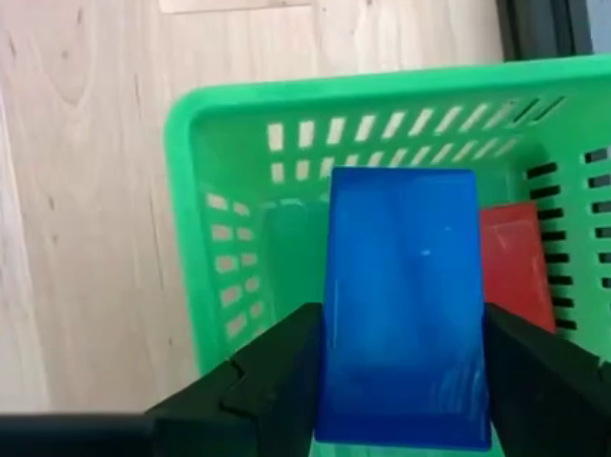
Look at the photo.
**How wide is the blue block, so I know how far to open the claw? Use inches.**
1.3

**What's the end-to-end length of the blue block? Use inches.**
2.3

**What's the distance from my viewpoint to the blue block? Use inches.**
3.8

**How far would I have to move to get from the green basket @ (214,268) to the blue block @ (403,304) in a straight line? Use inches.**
1.6

